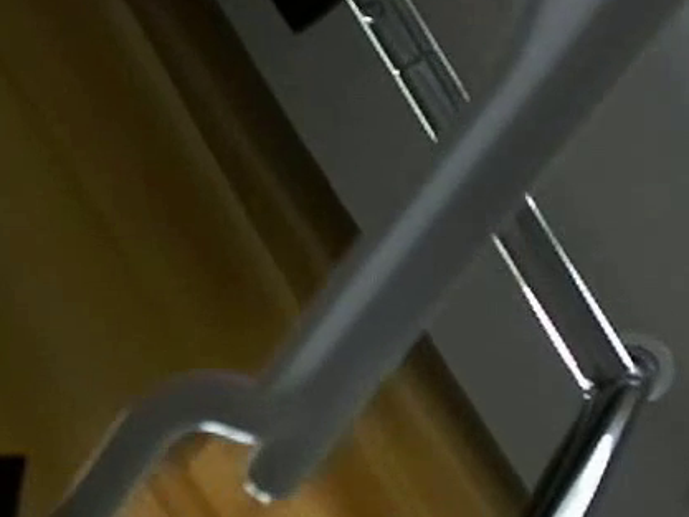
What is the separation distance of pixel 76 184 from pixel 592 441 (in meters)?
1.12

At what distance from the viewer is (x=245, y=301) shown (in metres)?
1.61

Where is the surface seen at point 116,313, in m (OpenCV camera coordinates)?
(-0.283, 0.067, 1.485)

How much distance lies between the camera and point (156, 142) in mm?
1608

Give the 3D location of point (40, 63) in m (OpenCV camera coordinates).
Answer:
(-0.403, -0.260, 1.589)

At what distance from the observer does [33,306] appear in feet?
4.48

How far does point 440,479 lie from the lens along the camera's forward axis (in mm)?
1778

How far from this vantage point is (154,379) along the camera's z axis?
148.1cm

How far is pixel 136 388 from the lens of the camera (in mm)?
1445

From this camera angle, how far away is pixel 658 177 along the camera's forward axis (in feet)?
7.98

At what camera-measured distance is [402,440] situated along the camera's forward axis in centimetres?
175.9

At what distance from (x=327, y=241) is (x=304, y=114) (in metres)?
0.23

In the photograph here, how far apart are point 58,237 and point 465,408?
0.73 metres

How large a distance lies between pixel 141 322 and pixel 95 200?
17.8 cm

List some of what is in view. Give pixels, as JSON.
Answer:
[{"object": "hanger", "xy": [471, 187]}]
